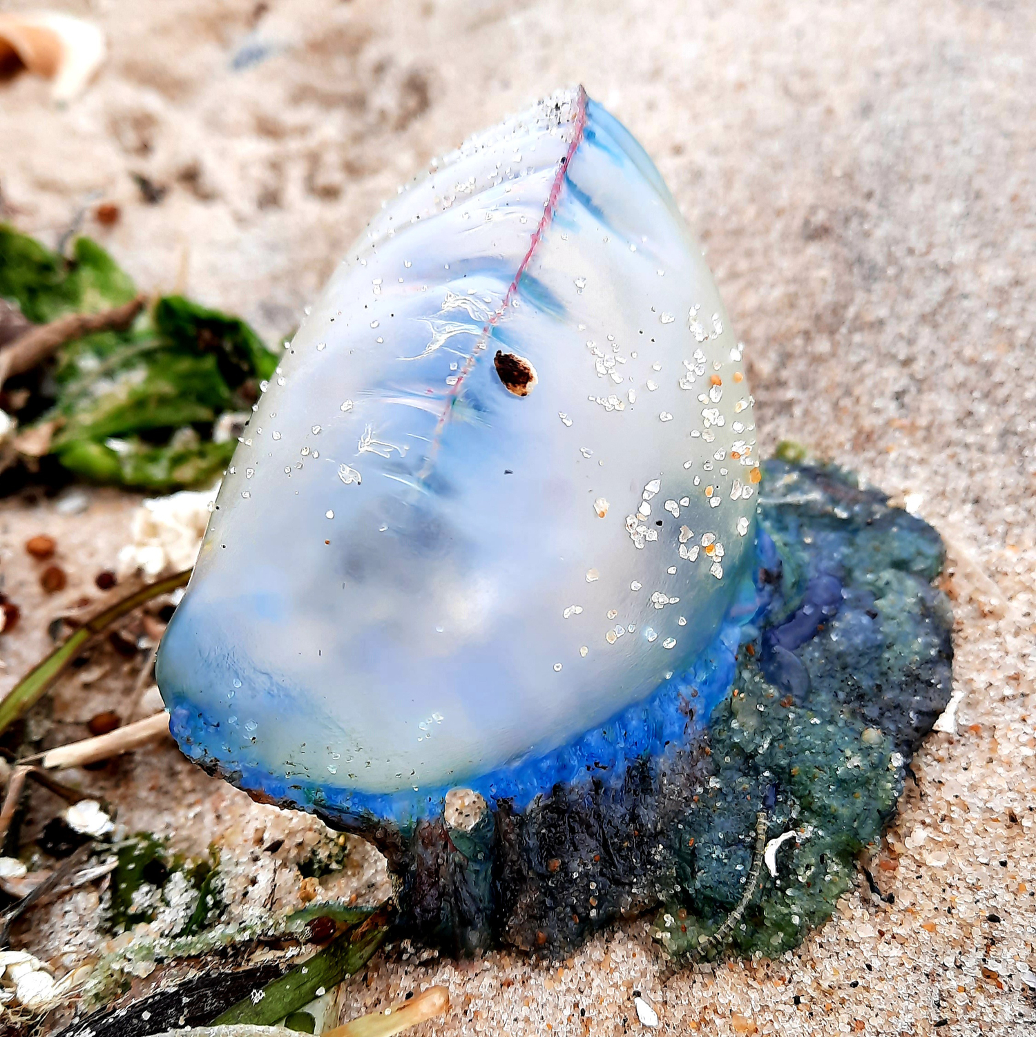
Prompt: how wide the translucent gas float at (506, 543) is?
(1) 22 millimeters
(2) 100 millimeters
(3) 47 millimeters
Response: (3)

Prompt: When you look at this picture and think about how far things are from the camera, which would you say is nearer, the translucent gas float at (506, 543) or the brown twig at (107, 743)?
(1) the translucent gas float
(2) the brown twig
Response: (1)

